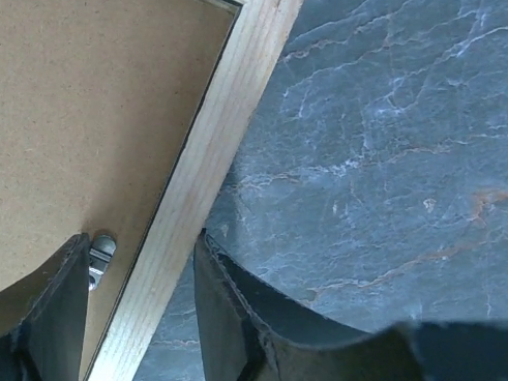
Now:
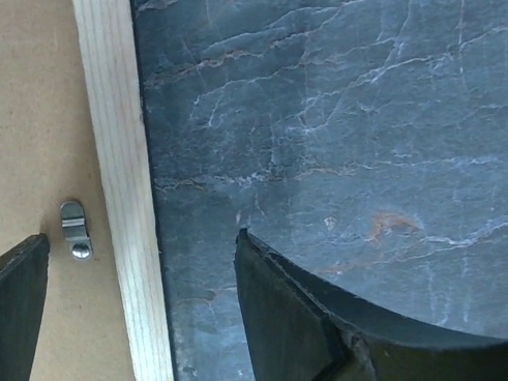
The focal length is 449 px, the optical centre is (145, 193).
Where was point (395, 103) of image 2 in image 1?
[483, 74]
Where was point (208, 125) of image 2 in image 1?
[298, 116]
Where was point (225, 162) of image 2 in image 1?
[317, 151]
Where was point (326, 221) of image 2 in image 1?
[425, 203]
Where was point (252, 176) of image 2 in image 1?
[346, 163]
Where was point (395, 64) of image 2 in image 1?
[479, 36]
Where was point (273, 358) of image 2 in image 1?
on the gripper
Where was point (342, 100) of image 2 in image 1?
[430, 77]
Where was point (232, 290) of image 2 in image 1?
[334, 287]
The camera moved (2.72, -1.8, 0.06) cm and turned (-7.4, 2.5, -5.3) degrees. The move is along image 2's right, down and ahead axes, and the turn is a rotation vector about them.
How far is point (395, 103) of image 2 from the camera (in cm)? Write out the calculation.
In image 1: (483, 74)
Lens distortion: small
Corrected for the turn = (483, 74) rotated by (7.4, -2.5, 5.3) degrees = (478, 46)
Shift in x = 478 − 395 = 83 px
Pixels from centre = 478 − 145 = 333 px
Depth = (focal length × move right − pixels from centre × move ahead) / shift = (449 × 2.72 − 333 × 0.06) / 83 = (1221.28 − 19.98) / 83 = 1201.3 / 83 = 14.5 cm
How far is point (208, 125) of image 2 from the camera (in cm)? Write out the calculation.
In image 1: (298, 116)
Lens distortion: small
Corrected for the turn = (298, 116) rotated by (7.4, -2.5, 5.3) degrees = (290, 70)
Shift in x = 290 − 208 = 82 px
Pixels from centre = 290 − 145 = 145 px
Depth = (focal length × move right − pixels from centre × move ahead) / shift = (449 × 2.72 − 145 × 0.06) / 82 = (1221.28 − 8.7) / 82 = 1212.58 / 82 = 14.8 cm
